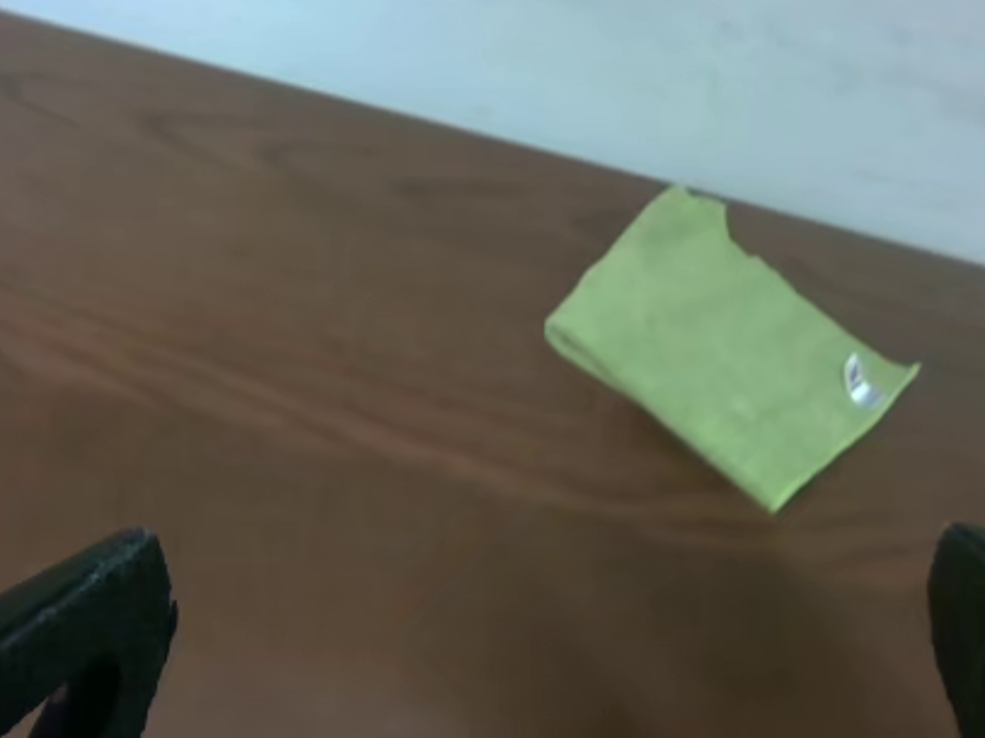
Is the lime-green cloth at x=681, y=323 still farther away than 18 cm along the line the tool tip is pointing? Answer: Yes.
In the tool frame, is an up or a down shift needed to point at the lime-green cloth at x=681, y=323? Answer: It's down in the gripper's frame.
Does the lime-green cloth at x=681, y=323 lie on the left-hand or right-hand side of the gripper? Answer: Going by the photo, right.
